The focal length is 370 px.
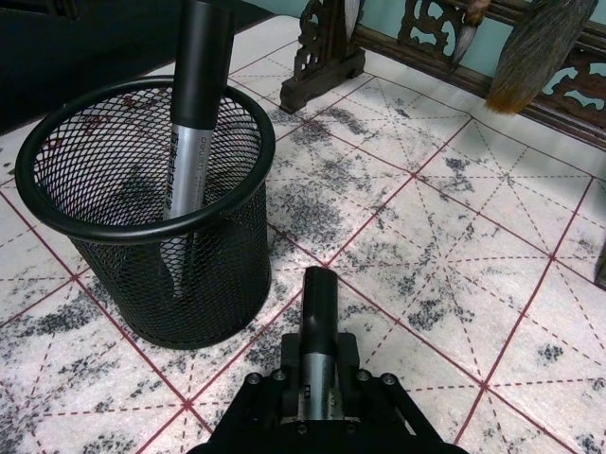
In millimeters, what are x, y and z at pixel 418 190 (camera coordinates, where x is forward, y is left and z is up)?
(256, -81, 25)

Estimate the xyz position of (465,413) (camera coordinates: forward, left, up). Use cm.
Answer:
(16.9, -7.5, -8.6)

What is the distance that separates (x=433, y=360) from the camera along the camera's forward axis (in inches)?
7.25

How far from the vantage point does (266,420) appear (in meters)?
0.12

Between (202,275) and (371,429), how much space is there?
0.08m

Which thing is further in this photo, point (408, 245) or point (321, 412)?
point (408, 245)

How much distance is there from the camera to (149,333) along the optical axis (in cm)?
17.3

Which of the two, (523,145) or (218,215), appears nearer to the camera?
(218,215)

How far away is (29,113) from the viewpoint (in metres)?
0.29

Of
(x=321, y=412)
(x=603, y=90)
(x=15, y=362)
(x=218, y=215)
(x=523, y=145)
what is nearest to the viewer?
(x=218, y=215)

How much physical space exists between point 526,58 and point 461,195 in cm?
9.2

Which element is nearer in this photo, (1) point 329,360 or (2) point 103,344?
(1) point 329,360

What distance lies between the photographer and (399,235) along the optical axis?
0.23 meters

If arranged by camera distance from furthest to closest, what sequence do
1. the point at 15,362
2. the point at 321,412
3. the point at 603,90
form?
the point at 603,90 > the point at 15,362 > the point at 321,412

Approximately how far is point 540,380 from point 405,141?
0.598 feet

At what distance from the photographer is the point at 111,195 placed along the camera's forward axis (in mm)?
201

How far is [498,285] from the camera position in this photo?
0.21 m

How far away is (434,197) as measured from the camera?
0.25 metres

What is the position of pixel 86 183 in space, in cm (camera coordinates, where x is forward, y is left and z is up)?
(17.2, 9.9, 2.0)

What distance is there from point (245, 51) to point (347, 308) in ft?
0.95

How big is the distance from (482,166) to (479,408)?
0.17 m

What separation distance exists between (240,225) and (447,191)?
0.17m

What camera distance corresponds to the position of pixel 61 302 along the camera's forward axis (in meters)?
0.19
